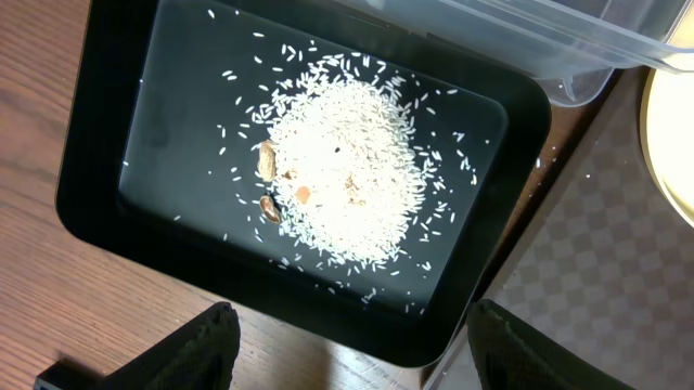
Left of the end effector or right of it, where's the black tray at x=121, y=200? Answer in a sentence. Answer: Relative to my fingers, the black tray at x=121, y=200 is on my left.
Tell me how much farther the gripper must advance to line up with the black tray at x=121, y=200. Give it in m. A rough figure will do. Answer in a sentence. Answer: Looking down the gripper's axis, the fingertips are behind the black tray at x=121, y=200 by 0.17 m.
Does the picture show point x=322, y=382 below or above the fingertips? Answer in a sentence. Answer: In the picture, point x=322, y=382 is below the fingertips.
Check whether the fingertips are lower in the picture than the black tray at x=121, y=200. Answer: Yes.
